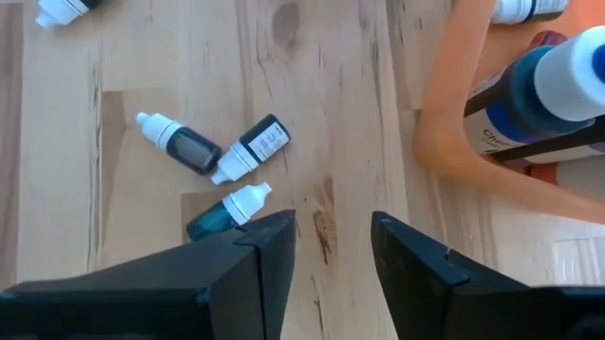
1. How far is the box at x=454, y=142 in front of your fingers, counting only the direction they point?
33 millimeters
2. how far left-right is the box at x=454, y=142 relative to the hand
52 millimeters right
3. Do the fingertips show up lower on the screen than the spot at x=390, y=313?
no
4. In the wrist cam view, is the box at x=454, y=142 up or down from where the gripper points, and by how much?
21 millimeters up
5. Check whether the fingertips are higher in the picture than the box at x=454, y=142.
no
